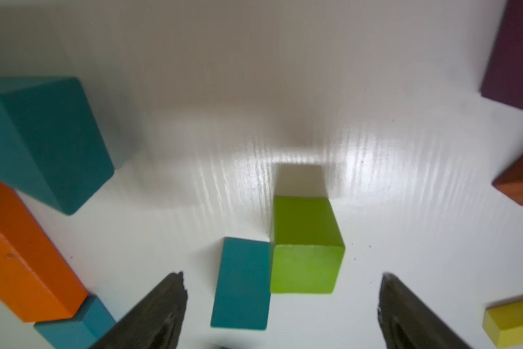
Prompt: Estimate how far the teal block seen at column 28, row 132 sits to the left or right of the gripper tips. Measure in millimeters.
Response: Maybe 76 mm left.

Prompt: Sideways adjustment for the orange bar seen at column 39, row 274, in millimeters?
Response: It's 123 mm left.

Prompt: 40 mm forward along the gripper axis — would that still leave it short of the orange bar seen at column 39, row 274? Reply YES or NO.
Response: NO

